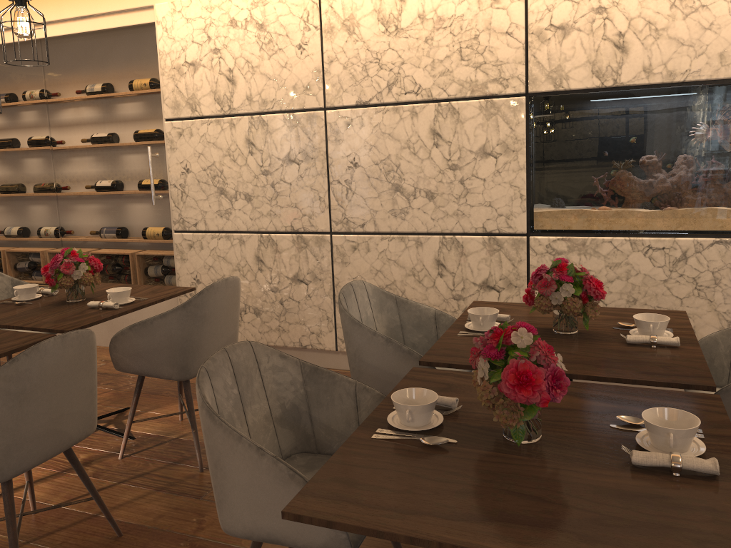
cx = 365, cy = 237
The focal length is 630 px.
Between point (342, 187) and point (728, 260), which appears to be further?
point (342, 187)

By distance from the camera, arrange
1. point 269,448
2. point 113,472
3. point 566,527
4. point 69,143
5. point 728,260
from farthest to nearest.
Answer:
point 69,143 > point 728,260 > point 113,472 > point 269,448 > point 566,527

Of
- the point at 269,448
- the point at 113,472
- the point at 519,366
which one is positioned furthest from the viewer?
the point at 113,472

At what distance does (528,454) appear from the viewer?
1471mm

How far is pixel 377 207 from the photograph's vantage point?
3942 mm

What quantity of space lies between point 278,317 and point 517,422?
304 cm

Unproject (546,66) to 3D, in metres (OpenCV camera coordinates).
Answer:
(0.99, -0.94, 3.47)

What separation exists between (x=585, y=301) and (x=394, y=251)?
68.2 inches

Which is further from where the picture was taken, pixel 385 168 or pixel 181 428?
pixel 385 168

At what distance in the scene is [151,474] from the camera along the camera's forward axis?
115 inches

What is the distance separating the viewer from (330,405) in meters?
2.03

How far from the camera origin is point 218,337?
119 inches

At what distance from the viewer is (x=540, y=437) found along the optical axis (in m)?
1.54

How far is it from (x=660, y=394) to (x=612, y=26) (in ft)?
7.31

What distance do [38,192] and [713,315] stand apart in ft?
15.9

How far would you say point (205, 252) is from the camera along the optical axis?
14.7ft

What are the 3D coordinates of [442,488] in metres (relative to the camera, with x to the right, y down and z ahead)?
(0.16, 0.53, 1.34)

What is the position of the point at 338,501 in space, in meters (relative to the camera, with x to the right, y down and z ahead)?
(-0.06, 0.55, 1.30)

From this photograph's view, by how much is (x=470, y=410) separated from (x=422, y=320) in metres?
1.19

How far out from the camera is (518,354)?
4.77 ft

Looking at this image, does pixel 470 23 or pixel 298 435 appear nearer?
pixel 298 435

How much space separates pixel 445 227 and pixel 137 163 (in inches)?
93.1

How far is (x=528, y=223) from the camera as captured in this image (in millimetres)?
3634
